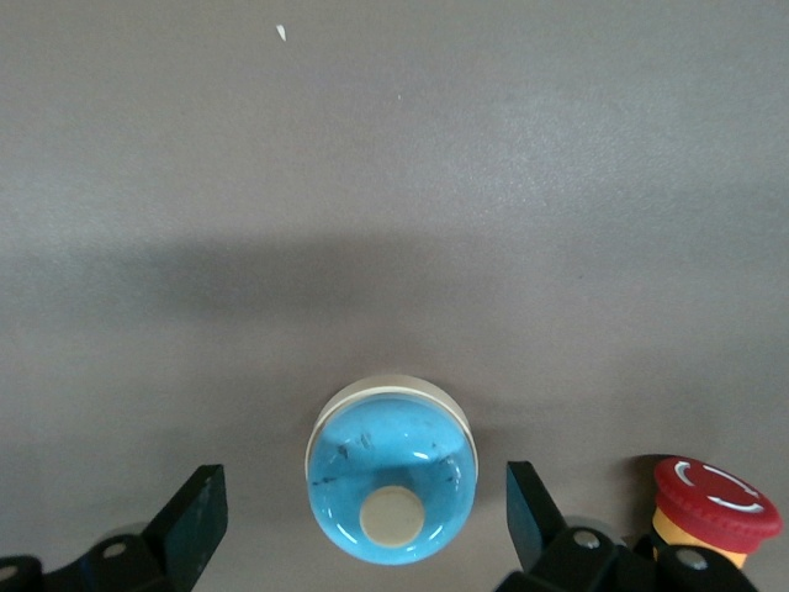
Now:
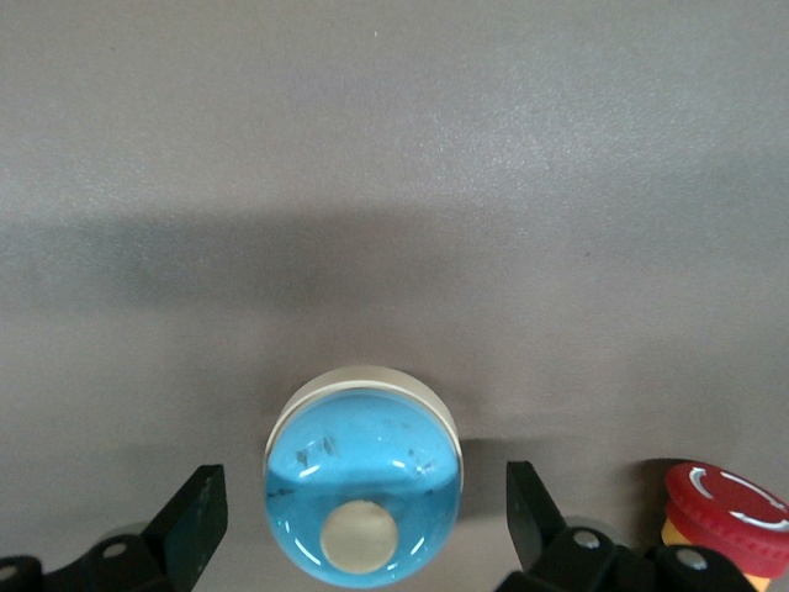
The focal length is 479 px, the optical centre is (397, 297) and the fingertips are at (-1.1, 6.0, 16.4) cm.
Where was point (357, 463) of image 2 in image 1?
[388, 456]
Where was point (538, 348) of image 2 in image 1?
[540, 358]
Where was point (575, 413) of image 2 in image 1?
[573, 414]
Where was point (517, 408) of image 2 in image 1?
[522, 409]
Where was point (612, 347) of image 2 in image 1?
[604, 356]
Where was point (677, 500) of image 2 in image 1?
[663, 487]
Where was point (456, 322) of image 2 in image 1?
[469, 336]
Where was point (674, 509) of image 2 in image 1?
[662, 497]
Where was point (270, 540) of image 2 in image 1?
[304, 527]
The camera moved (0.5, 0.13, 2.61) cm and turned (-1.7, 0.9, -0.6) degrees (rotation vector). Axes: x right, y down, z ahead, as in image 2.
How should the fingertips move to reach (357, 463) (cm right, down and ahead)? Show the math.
Match in image 1: (388, 456)
Lens distortion: small
Corrected for the turn = (388, 456) rotated by (1.7, -0.9, 0.6) degrees = (379, 440)
Shift in y = 440 − 463 = -23 px
Pixels from centre = 440 − 297 = 143 px
Depth = (focal length × move down − pixels from centre × move ahead) / shift = (479 × 0.13 − 143 × 2.61) / (-23) = (62.27 − 373.23) / (-23) = -310.96 / (-23) = 13.5 cm
Right of the camera = (x − centre x) × depth / focal length = (357 − 397) × 13.5 / 479 = -1.1 cm
Down from the camera = (y − centre y) × depth / focal length = (463 − 297) × 13.5 / 479 = 4.7 cm
From the fingertips = (right, down, depth) − fingertips = (-1.1, 4.7, 13.5) − (-1.1, 6.0, 16.4) = (0.0, -1.3, -2.9) cm
Between the fingers? maybe
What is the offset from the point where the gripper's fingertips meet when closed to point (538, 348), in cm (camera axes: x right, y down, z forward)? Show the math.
Match in image 1: (540, 358)
Lens distortion: small
Corrected for the turn = (540, 358) rotated by (1.7, -0.9, 0.6) degrees = (531, 345)
Shift in x = 531 − 538 = -7 px, too small to triangulate
Depth ≈ 15.5 cm
Right of the camera = (x − centre x) × depth / focal length = (538 − 397) × 15.5 / 479 = 4.6 cm
Down from the camera = (y − centre y) × depth / focal length = (348 − 297) × 15.5 / 479 = 1.7 cm
From the fingertips = (right, down, depth) − fingertips = (4.6, 1.7, 15.5) − (-1.1, 6.0, 16.4) = (5.7, -4.3, -0.9) cm
Between the fingers? no
